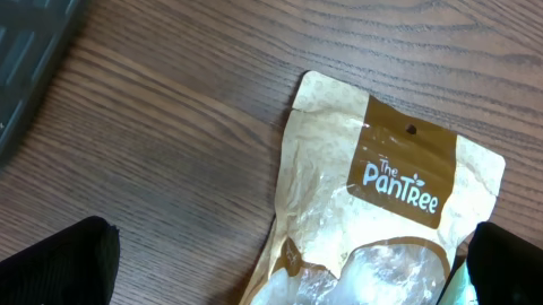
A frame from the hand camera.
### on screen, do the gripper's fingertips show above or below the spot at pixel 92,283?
above

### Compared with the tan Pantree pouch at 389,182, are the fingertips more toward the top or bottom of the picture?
bottom

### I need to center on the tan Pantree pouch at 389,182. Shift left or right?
right

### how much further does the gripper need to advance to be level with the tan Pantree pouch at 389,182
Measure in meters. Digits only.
0.103

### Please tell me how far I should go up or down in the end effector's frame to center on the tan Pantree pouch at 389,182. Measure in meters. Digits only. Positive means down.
0.060

